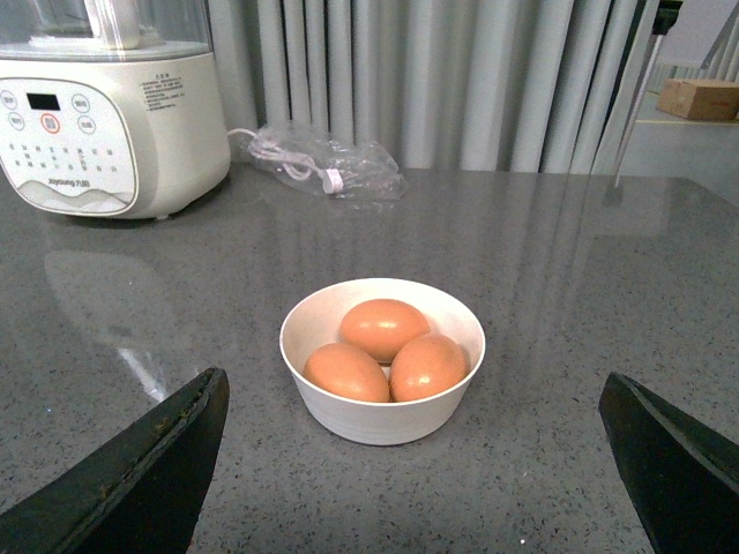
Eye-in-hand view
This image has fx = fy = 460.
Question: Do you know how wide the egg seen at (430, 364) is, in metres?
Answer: 0.046 metres

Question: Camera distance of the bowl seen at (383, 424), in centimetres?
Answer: 23.6 centimetres

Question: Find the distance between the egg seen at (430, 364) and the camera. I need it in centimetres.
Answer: 24.8 centimetres

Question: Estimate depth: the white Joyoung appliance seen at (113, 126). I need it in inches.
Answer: 16.8 inches

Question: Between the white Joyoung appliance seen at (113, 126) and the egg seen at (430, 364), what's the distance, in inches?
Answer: 14.9 inches

